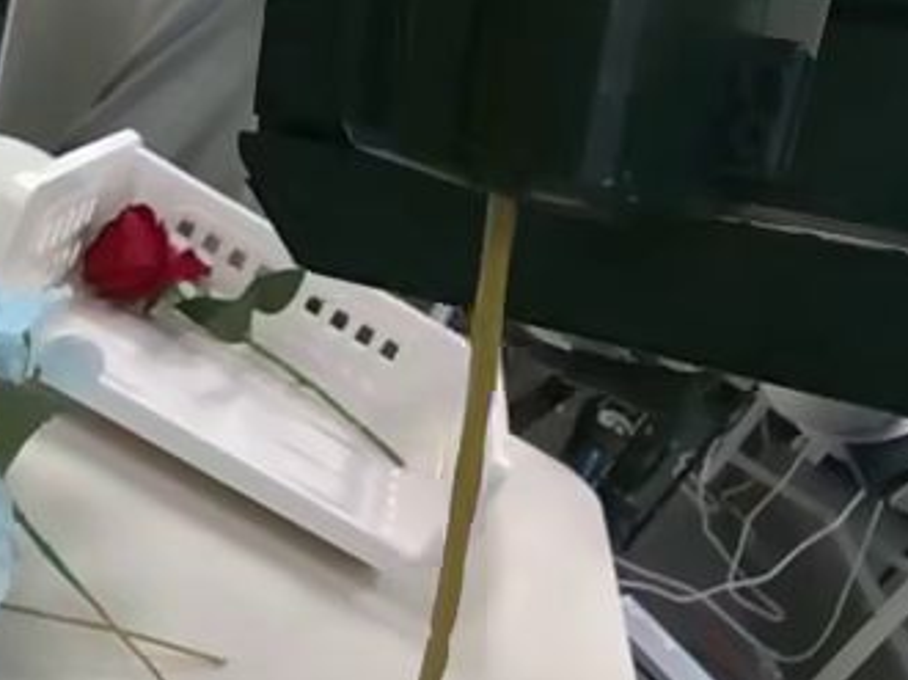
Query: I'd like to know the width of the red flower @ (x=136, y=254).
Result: approx. 6.5cm
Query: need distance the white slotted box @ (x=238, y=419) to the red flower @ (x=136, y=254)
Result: approx. 15.2cm
